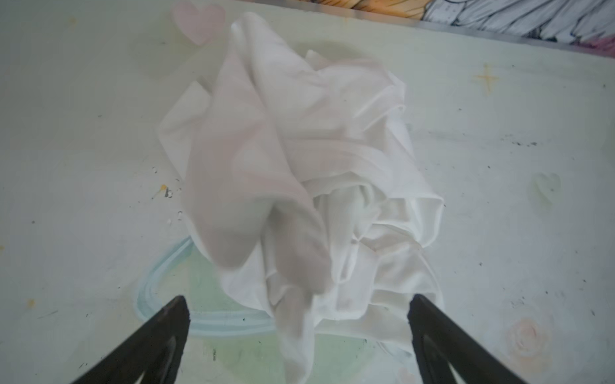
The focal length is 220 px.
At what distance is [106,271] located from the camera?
0.617 ft

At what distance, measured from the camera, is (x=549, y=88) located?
28.7cm

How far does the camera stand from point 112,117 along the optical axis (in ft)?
0.665

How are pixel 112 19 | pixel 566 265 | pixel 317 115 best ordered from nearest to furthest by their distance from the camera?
pixel 317 115, pixel 112 19, pixel 566 265

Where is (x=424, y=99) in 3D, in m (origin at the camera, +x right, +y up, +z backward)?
(0.134, 0.100, -0.257)

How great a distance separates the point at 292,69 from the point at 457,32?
250mm

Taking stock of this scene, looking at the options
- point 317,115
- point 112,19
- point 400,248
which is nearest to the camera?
point 317,115

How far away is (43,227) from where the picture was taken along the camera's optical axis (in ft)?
0.606

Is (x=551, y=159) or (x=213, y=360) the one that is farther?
(x=551, y=159)

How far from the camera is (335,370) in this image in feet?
0.680

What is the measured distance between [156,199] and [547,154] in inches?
17.00

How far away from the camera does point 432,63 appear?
26.5 cm

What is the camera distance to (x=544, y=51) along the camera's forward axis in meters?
0.293

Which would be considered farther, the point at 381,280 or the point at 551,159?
the point at 551,159

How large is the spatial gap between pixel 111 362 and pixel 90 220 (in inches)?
7.39

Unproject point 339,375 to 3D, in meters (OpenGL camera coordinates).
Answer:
(0.029, -0.153, -0.207)

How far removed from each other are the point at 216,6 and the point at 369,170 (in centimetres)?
23.9

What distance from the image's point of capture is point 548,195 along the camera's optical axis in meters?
0.266

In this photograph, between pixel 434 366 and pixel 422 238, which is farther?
pixel 422 238

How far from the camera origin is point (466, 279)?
238 mm

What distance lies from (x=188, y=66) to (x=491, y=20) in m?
0.375

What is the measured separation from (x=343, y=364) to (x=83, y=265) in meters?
0.239

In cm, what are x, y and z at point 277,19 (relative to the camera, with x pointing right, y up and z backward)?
(-3.3, 17.9, -24.0)
